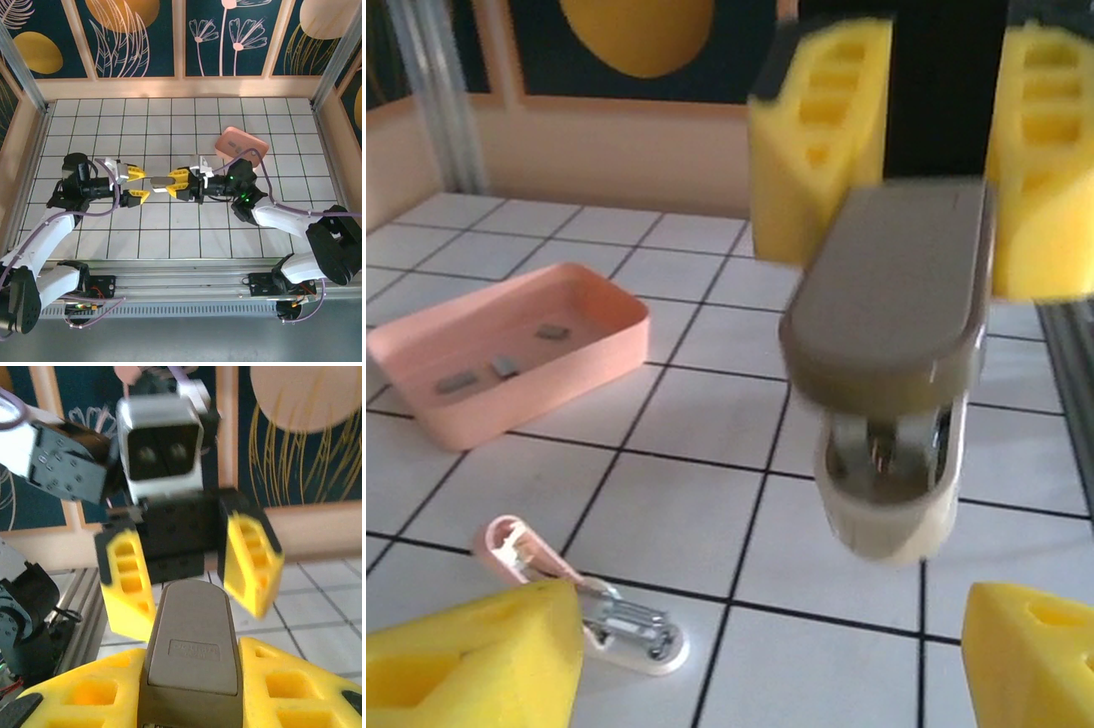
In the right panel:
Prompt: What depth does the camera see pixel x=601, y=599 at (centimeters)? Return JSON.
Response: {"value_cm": 32.9}

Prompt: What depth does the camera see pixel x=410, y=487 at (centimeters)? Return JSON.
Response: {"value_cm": 42.5}

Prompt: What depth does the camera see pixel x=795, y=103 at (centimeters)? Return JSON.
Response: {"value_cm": 13.0}

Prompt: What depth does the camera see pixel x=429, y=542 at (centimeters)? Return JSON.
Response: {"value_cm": 38.9}

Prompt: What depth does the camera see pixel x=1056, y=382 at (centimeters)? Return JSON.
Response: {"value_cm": 50.0}

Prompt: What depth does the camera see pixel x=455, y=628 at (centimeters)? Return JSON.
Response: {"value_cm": 7.7}

